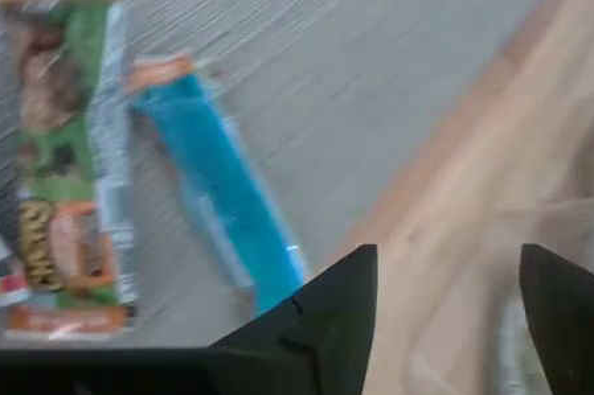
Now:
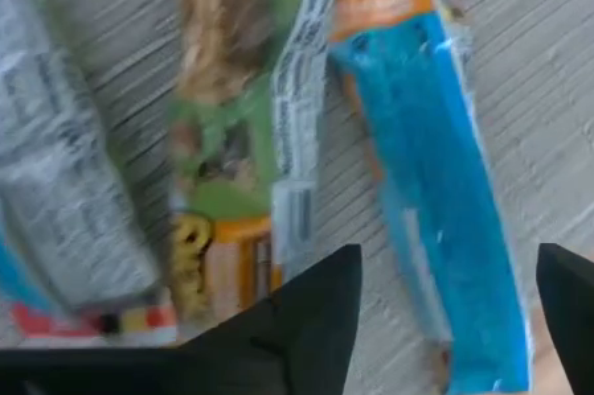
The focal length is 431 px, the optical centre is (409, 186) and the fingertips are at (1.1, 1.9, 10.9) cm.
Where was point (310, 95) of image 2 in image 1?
[116, 127]
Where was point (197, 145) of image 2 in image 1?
[36, 157]
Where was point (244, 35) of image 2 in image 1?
[64, 91]
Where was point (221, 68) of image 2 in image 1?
[50, 111]
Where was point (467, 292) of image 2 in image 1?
[252, 244]
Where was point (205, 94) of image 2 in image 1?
[40, 126]
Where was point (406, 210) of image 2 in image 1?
[201, 197]
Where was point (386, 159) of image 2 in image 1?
[179, 165]
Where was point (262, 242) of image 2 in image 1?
[90, 217]
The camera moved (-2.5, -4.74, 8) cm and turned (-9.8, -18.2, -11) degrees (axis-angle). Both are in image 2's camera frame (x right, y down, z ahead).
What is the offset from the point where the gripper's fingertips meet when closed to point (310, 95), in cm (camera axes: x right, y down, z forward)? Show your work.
In image 1: (116, 127)
Lens distortion: small
With the camera's turn undone = (116, 127) rotated by (9.8, 18.2, 11) degrees = (297, 25)
Disparity in y = 25 - 95 = -70 px
Pixels from centre = 25 - 186 = -161 px
Depth = (focal length * move down - pixels from centre * move ahead) / disparity = (431 * (-4.74) - (-161) * 8) / (-70) = (-2042.94 - (-1288)) / (-70) = -754.94 / (-70) = 10.8 cm
Right of the camera = (x - centre x) * depth / focal length = (310 - 409) * 10.8 / 431 = -2.5 cm
Down from the camera = (y - centre y) * depth / focal length = (95 - 186) * 10.8 / 431 = -2.3 cm
Offset = (right, down, depth) - fingertips = (-2.5, -2.3, 10.8) - (1.1, 1.9, 10.9) = (-3.6, -4.2, -0.1) cm
Between the fingers? no
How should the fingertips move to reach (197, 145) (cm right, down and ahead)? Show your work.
In image 1: (36, 157)
Lens distortion: small
With the camera's turn undone = (36, 157) rotated by (9.8, 18.2, 11) degrees = (236, 44)
Disparity in y = 44 - 145 = -101 px
Pixels from centre = 44 - 186 = -142 px
Depth = (focal length * move down - pixels from centre * move ahead) / disparity = (431 * (-4.74) - (-142) * 8) / (-101) = (-2042.94 - (-1136)) / (-101) = -906.94 / (-101) = 9.0 cm
Right of the camera = (x - centre x) * depth / focal length = (197 - 409) * 9.0 / 431 = -4.4 cm
Down from the camera = (y - centre y) * depth / focal length = (145 - 186) * 9.0 / 431 = -0.9 cm
Offset = (right, down, depth) - fingertips = (-4.4, -0.9, 9.0) - (1.1, 1.9, 10.9) = (-5.5, -2.8, -1.9) cm
Between the fingers? no
